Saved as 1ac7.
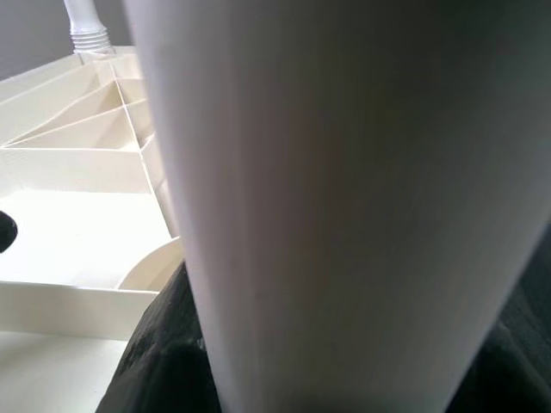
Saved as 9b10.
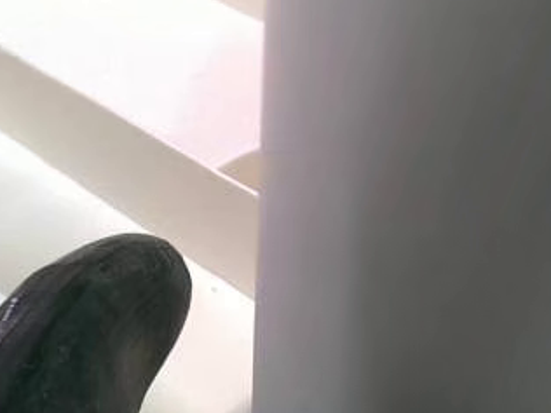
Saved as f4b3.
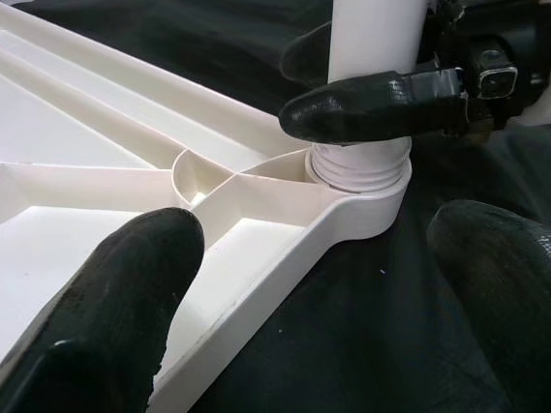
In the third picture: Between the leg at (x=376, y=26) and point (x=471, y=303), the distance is 11 centimetres.
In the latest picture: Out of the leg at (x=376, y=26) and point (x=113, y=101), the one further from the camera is point (x=113, y=101).
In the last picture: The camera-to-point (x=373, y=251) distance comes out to 20 centimetres.
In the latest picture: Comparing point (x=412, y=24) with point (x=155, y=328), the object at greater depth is point (x=412, y=24).
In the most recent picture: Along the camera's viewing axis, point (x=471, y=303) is 8 centimetres out.
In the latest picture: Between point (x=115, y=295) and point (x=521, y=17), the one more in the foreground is point (x=115, y=295).
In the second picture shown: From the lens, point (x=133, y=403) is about 8 centimetres away.
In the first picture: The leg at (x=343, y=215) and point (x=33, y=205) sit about 26 centimetres from each other.
